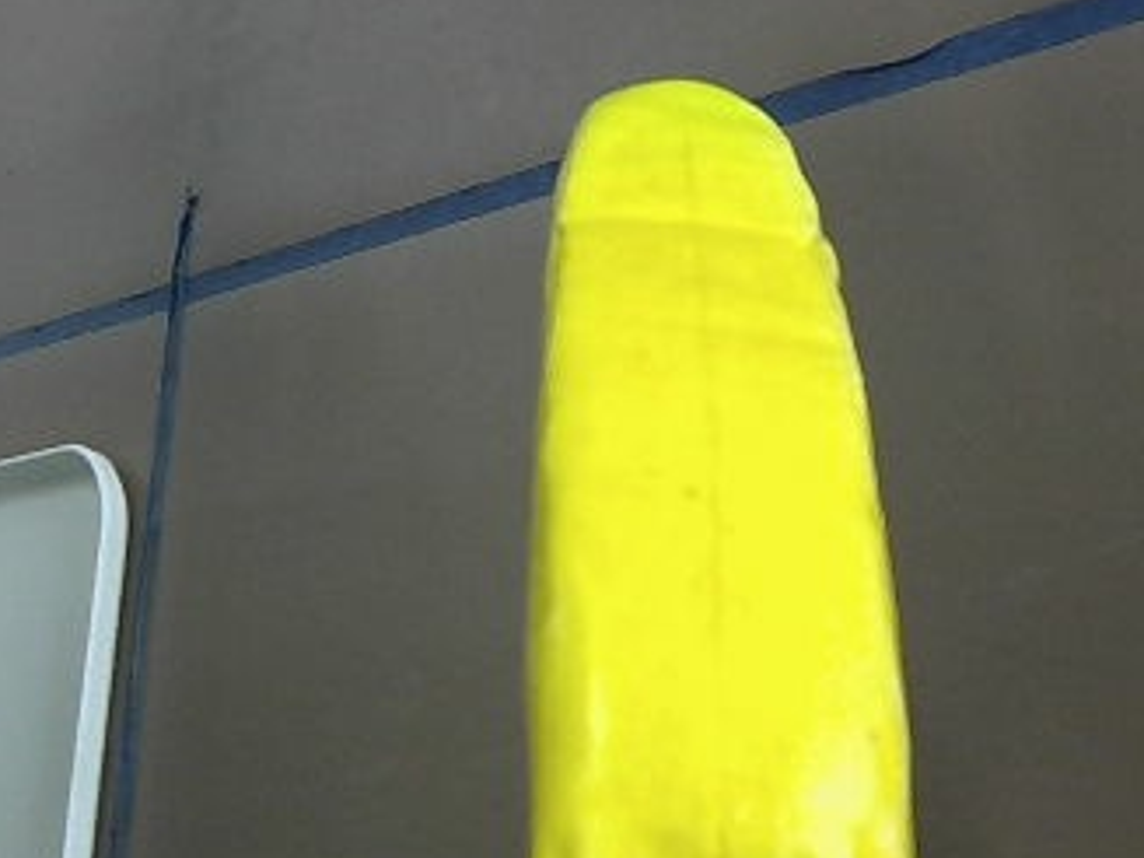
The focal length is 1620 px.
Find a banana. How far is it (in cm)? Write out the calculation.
Pixel: (722, 747)
Endpoints: (533, 591), (890, 591)
Apparent size = 890 - 533 = 357 px
True size ~ 2.7 cm
Depth = focal length * true size / apparent size = 1620 * 2.7 / 357 = 12.3 cm
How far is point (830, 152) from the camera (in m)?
0.397
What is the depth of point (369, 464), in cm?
49.1
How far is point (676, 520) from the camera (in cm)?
12.2
